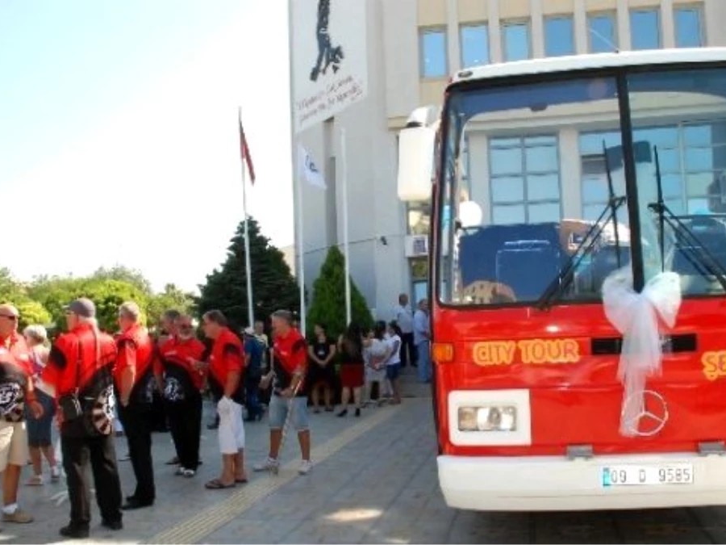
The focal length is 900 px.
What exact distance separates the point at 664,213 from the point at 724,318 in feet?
2.42

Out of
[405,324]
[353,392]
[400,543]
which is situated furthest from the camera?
[405,324]

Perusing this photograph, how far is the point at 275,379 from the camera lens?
9728 millimetres

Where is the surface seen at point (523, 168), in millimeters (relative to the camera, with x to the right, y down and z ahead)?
(1088, -704, 6053)

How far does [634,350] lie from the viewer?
5.18 metres

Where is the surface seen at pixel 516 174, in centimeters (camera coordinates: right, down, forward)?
(102, -65, 593)

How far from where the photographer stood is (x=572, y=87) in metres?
5.75

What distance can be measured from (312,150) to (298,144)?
813 centimetres

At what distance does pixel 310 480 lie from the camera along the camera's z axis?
9.52 metres

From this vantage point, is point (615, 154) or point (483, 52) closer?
point (615, 154)

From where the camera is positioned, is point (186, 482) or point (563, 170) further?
point (186, 482)

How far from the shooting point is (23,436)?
306 inches

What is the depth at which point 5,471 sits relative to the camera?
787 centimetres

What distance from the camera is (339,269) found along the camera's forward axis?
23453 millimetres

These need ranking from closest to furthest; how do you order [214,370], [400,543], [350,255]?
1. [400,543]
2. [214,370]
3. [350,255]

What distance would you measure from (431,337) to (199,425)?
16.8 feet

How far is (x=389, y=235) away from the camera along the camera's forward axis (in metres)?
25.5

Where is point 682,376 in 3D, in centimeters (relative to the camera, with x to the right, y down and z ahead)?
(187, 61, 520)

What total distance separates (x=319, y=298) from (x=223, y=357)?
45.9 feet

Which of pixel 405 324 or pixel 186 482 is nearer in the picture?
pixel 186 482

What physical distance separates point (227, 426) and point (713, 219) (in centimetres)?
548

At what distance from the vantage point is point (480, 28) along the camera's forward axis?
83.1 feet

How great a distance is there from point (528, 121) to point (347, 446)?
7.15m
